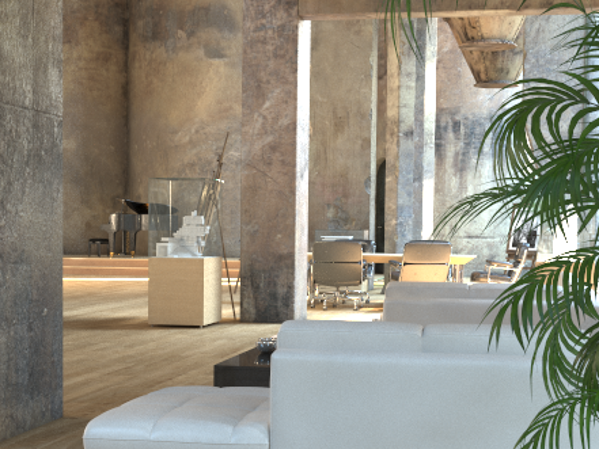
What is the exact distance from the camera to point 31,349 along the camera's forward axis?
6.08 m

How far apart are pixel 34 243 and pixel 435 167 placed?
67.2 ft

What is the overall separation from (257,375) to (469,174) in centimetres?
2053

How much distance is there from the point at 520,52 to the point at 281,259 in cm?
1005

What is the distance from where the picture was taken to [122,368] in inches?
344

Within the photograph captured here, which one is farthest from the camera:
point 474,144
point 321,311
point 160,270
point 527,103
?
point 474,144

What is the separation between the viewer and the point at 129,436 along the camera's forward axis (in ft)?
13.9

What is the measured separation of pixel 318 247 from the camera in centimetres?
1499

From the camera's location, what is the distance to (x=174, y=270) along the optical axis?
12.3 metres

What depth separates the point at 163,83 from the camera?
2748 centimetres

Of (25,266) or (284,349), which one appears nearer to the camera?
(284,349)

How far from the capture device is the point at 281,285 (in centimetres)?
1298

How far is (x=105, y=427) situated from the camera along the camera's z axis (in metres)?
4.26

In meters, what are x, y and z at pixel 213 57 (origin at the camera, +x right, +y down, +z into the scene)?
(-1.92, -3.71, 26.99)

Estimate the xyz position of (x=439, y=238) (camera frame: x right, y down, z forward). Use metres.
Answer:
(3.04, 0.31, 26.06)

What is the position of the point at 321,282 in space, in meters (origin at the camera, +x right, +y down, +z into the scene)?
(0.27, 0.75, 15.18)

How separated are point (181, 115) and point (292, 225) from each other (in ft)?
48.2

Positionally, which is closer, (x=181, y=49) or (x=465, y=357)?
(x=465, y=357)

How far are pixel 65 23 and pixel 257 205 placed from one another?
16510mm

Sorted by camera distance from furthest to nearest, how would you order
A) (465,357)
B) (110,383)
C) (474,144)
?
(474,144) → (110,383) → (465,357)

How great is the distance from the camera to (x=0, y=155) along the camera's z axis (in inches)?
226

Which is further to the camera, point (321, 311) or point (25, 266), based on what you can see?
point (321, 311)

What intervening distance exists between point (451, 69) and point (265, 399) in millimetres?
21900
